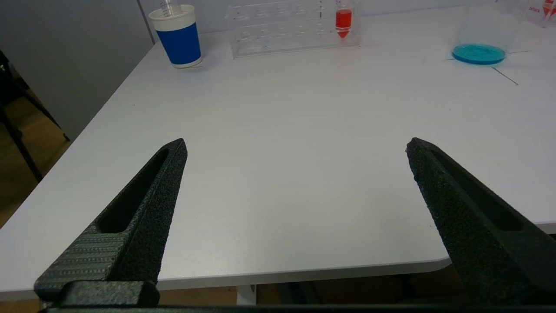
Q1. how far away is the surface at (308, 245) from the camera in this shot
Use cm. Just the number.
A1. 23.6

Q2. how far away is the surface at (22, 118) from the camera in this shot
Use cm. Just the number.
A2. 204.5

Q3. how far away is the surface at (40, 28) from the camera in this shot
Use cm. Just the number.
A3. 71.4

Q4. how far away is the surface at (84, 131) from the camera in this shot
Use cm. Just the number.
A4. 40.4

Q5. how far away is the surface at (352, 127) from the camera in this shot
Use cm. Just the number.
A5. 34.3

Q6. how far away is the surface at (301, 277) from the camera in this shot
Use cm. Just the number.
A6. 22.5

